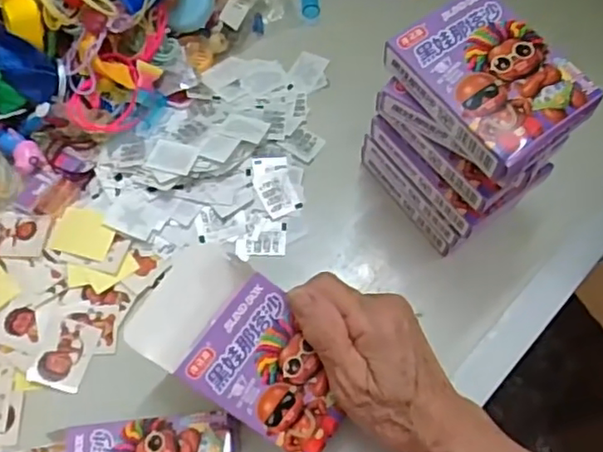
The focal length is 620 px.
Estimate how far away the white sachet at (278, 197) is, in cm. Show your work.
Opposite edges: (268, 172), (287, 215)
True span ≈ 3.3 cm
Span in pixels = √((287 − 268)² + (215 − 172)²) = 47 px
Distance = focal length × true span / span in pixels = 620 × 3.3 / 47 = 43.5 cm
